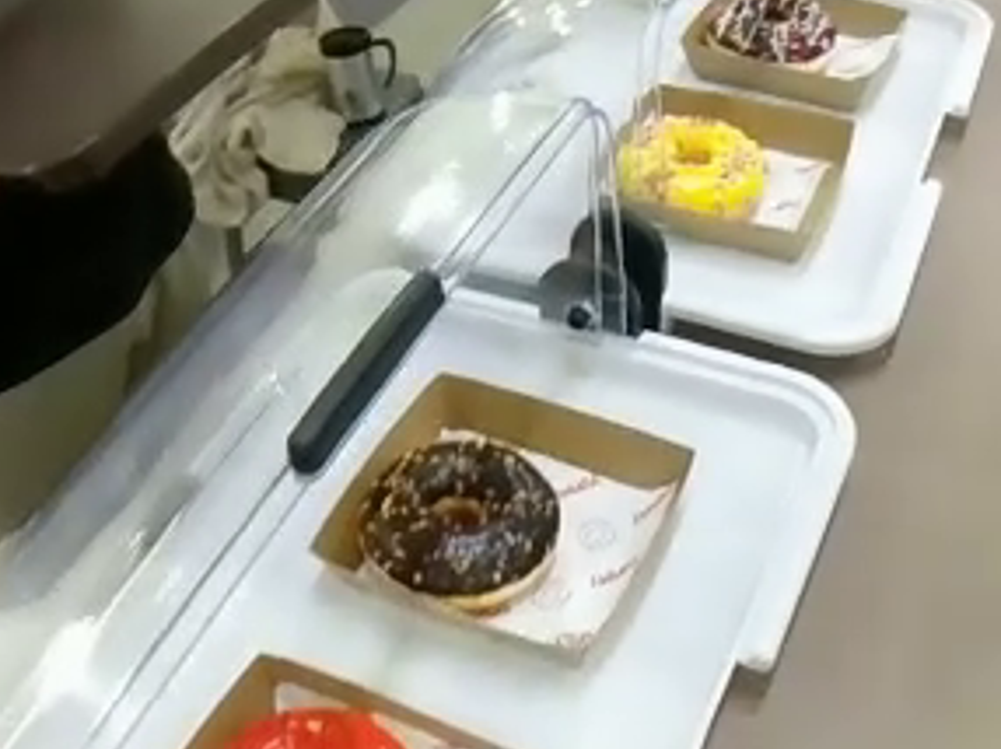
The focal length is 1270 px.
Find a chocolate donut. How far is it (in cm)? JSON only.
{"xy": [463, 516], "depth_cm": 58.7}
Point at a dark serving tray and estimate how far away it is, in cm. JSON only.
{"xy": [57, 61], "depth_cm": 64.4}
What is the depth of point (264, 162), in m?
1.687
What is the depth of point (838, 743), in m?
0.536
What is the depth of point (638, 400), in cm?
65.3
